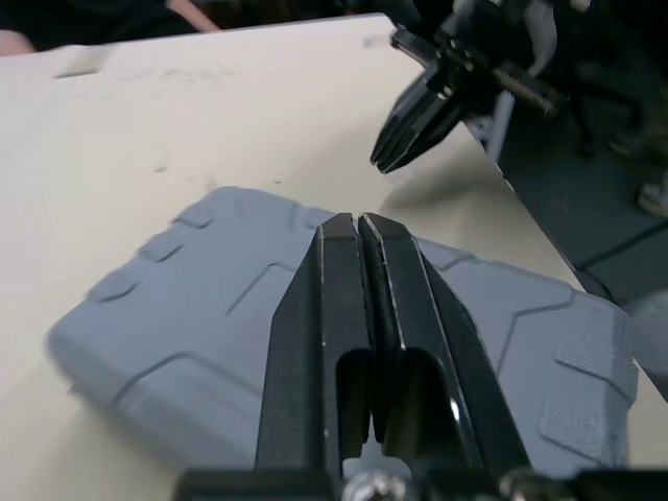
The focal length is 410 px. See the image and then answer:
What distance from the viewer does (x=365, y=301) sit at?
6.5 cm

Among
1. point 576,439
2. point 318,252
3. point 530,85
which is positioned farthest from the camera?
point 530,85

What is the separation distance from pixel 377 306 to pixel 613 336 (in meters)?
0.104

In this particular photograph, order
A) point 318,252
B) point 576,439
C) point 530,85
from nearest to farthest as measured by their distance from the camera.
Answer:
point 318,252 < point 576,439 < point 530,85

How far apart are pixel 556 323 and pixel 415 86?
6.59 inches

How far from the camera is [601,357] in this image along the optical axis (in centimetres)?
12.3

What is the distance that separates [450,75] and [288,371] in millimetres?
228

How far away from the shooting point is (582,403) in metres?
0.114

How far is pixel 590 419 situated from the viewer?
111mm

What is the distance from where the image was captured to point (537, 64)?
0.756 feet

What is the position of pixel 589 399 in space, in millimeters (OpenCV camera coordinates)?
(73, 42, 115)

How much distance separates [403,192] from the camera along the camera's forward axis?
0.305 metres

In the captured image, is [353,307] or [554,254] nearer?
[353,307]

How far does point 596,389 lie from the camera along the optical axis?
117 mm

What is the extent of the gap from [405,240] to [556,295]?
91mm

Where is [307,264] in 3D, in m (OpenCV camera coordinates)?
(-0.005, 0.002, 0.072)

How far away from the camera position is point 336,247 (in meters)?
0.073

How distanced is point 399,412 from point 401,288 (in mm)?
19

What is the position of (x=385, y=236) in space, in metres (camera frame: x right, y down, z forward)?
(0.009, -0.003, 0.075)

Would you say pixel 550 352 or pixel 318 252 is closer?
pixel 318 252

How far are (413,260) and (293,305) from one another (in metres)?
0.022

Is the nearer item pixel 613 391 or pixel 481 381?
pixel 481 381

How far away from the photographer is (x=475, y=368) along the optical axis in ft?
0.192
